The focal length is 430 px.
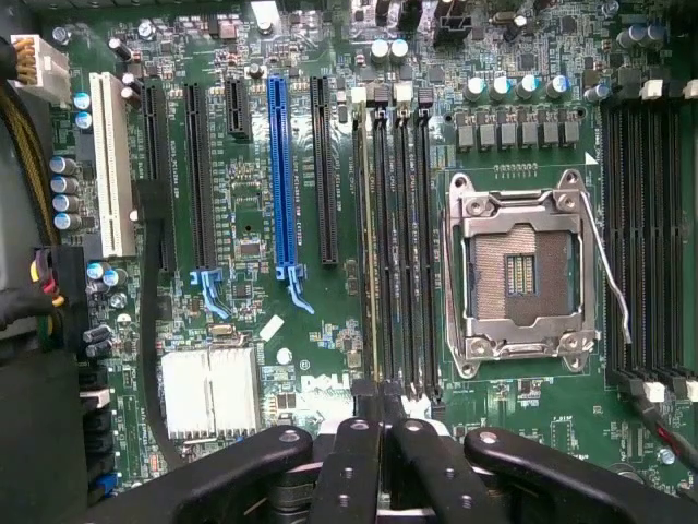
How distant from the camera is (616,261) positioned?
0.214 metres

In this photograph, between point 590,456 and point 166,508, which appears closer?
point 166,508

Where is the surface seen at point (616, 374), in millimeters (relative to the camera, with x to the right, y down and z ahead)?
(135, 54, 213)

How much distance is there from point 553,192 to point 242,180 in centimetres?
15.4

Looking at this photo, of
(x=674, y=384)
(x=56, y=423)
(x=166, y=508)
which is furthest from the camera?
(x=674, y=384)

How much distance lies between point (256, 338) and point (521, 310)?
134mm

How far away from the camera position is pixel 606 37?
21.2cm

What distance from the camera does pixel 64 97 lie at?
208 millimetres

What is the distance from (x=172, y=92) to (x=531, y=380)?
23.3 cm

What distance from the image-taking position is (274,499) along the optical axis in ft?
0.304

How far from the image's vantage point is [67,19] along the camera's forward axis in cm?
21.0

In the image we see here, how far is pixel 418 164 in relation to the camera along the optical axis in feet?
0.695

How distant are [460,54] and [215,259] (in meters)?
0.160

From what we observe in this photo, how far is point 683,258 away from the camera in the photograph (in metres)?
0.215

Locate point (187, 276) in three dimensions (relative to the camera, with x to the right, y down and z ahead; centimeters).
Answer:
(-8.1, 0.5, 21.7)

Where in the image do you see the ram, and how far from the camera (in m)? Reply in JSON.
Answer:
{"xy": [369, 239], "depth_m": 0.213}

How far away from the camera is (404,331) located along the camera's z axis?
0.216 m

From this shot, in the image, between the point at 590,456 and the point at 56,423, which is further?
the point at 590,456
